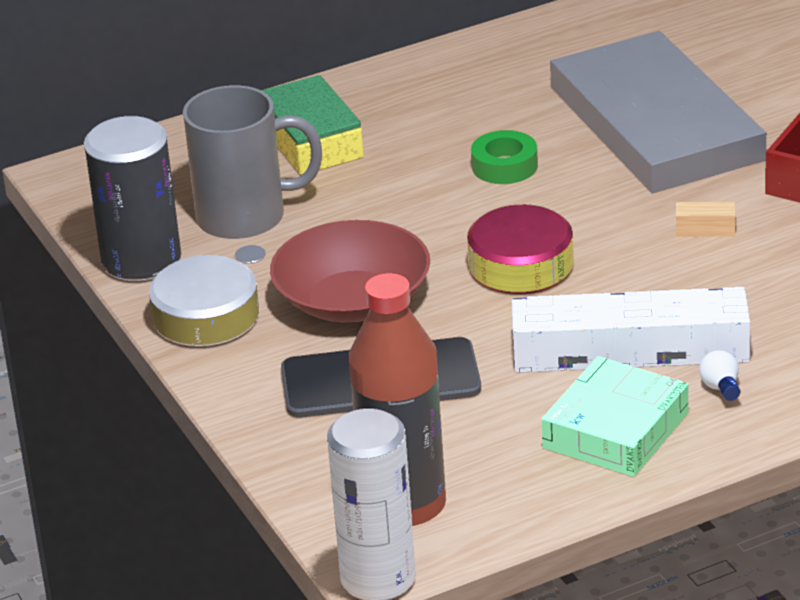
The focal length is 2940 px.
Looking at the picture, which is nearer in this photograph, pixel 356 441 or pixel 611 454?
pixel 356 441

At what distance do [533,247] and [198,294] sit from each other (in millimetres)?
268

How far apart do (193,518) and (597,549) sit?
870 mm

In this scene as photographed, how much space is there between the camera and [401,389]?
2038 millimetres

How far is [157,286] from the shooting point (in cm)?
231.7

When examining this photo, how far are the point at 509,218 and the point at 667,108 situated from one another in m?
0.22

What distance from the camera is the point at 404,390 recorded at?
2.04 m

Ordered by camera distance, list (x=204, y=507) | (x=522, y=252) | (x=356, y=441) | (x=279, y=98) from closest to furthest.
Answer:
(x=356, y=441), (x=522, y=252), (x=279, y=98), (x=204, y=507)

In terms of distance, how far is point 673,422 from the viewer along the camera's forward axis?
2.18 meters

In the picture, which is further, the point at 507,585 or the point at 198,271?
the point at 198,271

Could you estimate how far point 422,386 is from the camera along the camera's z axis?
2.04m

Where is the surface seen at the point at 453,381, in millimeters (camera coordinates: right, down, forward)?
(41, 62, 2234)

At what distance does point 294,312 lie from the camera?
233.7 cm

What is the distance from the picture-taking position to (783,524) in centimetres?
317.2

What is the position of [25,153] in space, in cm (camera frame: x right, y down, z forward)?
(-33.1, -13.0, 259.6)

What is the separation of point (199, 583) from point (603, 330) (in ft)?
2.75

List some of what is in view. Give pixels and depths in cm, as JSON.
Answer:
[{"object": "bowl", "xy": [344, 266], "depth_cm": 237.4}]

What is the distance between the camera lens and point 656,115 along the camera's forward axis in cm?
249.2
